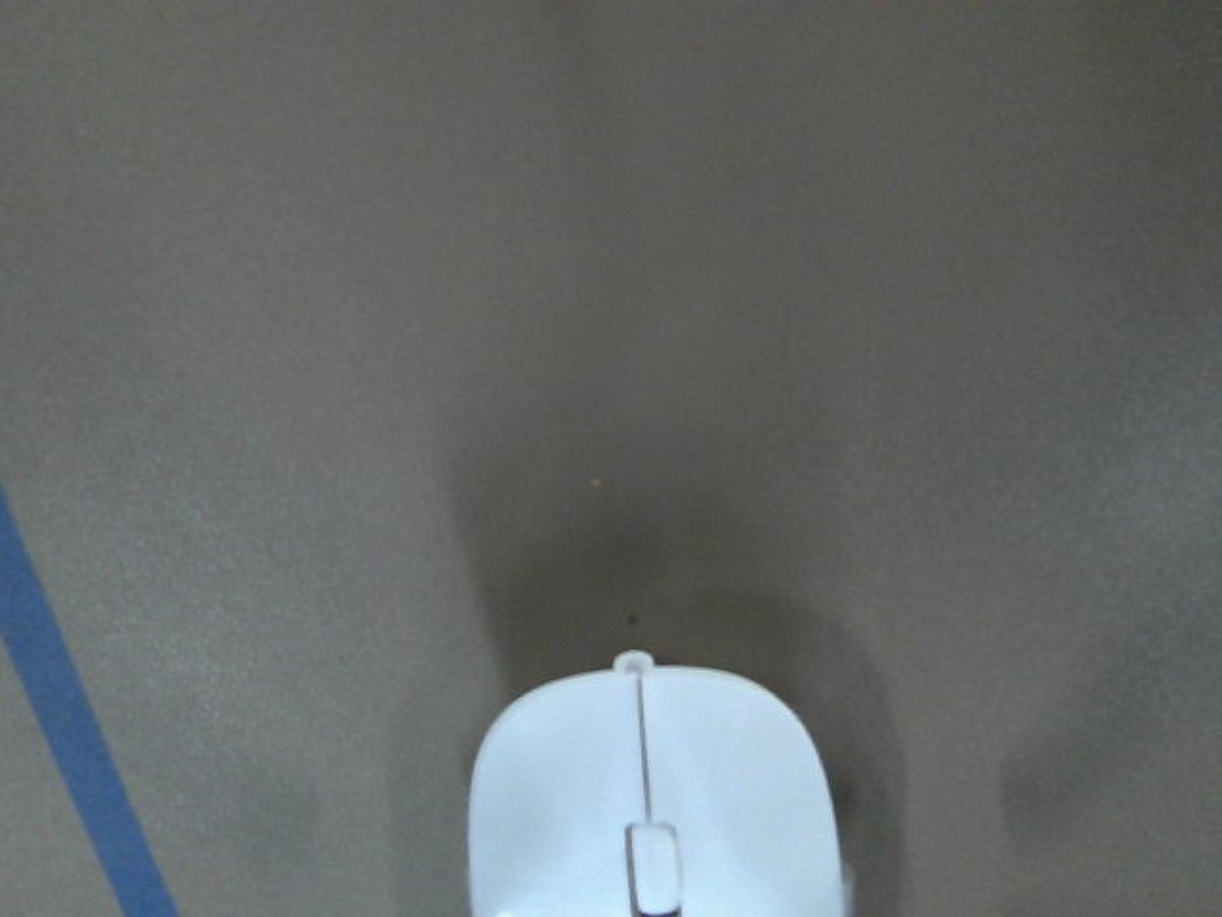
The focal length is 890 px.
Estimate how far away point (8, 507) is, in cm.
14.1
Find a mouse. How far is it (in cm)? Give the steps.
Position in the image: (642, 788)
Edges: (472, 783), (825, 783)
Span in the image = 825 - 472 = 353 px
Actual span ≈ 4.8 cm
Depth = focal length · actual span / span in the image = 890 · 4.8 / 353 = 12.1 cm
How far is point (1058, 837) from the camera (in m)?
0.157
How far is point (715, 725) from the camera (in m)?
0.119
